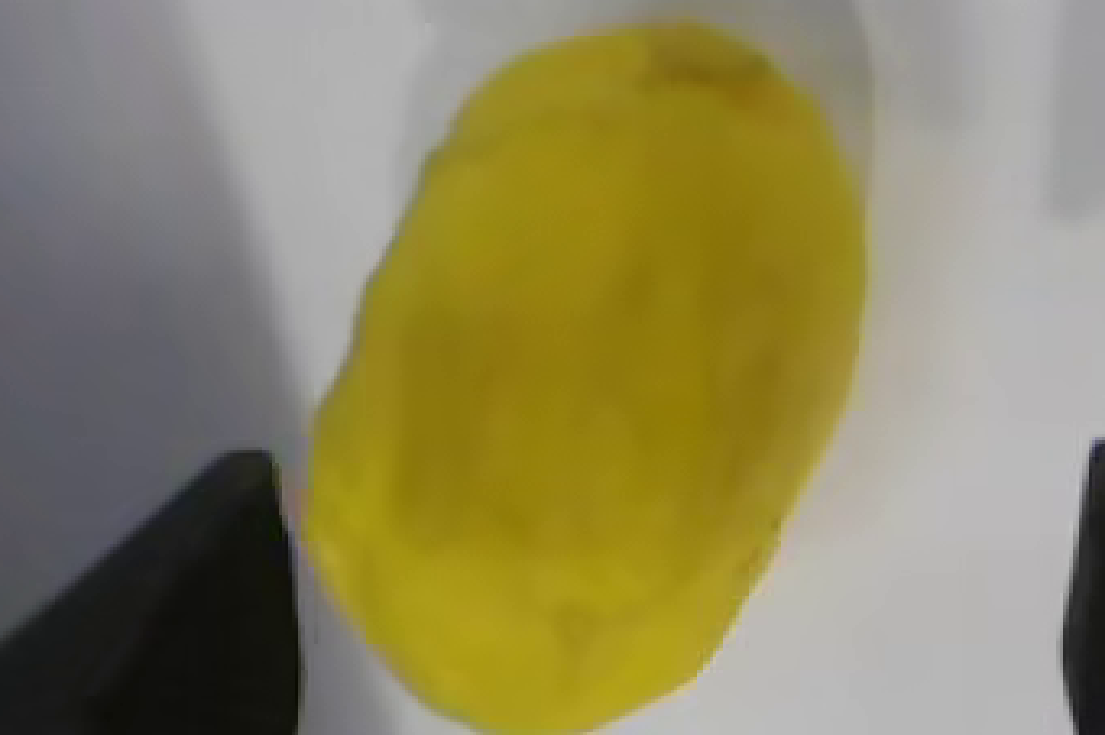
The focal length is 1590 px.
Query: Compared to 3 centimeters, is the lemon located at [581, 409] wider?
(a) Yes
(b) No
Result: a
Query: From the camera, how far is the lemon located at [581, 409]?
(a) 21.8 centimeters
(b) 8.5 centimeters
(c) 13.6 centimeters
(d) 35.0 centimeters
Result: c
